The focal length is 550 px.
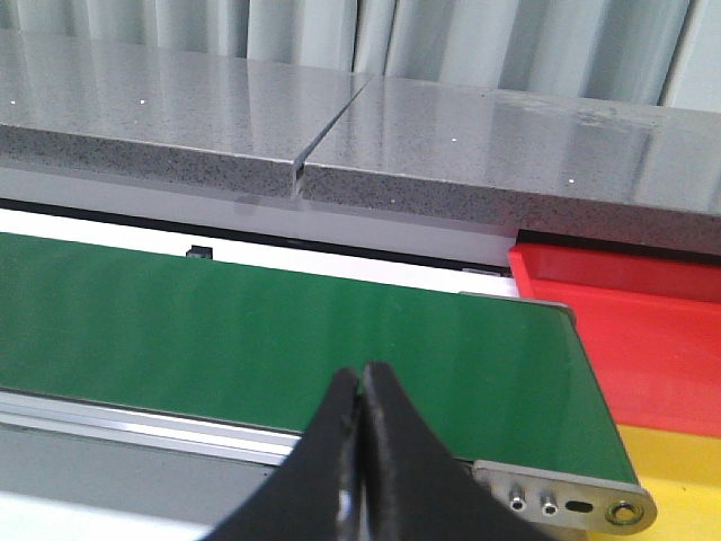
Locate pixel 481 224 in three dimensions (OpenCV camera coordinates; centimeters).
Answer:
(12.1, -3.2, 53.9)

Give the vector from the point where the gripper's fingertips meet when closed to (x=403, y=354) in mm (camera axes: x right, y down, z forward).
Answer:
(24, 23, 200)

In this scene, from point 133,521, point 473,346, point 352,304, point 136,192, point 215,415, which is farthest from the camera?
point 136,192

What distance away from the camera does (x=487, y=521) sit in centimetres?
6.2

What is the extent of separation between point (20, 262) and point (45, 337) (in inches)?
3.72

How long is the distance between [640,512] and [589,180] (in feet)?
1.246

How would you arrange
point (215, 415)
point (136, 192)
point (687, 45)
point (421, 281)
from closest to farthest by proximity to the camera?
1. point (215, 415)
2. point (421, 281)
3. point (136, 192)
4. point (687, 45)

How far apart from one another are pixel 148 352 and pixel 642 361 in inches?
14.74

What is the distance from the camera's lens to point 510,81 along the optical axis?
3.710ft

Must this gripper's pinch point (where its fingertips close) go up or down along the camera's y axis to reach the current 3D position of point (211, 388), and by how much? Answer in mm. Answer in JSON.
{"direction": "down", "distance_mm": 33}

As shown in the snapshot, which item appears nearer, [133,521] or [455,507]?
[455,507]

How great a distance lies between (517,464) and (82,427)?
0.204m

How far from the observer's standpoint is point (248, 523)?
6.3cm

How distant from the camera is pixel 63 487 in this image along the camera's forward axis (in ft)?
0.952

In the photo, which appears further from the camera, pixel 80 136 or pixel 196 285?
pixel 80 136

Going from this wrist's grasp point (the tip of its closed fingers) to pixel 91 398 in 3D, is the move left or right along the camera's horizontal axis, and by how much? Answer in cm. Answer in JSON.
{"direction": "left", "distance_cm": 12.8}

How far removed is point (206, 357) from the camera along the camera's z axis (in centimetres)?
29.8

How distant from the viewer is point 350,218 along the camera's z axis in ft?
1.832

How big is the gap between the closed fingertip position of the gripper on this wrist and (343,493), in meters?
0.047

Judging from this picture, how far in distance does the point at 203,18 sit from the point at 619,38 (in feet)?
2.713

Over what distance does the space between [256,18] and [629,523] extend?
108.9cm

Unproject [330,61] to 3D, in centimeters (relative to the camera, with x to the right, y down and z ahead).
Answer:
(-5.2, -38.9, 110.7)

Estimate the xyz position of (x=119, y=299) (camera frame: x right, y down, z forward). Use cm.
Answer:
(-14.4, 2.5, 33.9)

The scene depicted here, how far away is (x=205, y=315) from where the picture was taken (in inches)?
13.11

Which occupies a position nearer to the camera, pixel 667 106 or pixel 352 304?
pixel 352 304

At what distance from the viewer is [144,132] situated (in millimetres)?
572

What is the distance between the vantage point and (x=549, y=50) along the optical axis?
1085mm
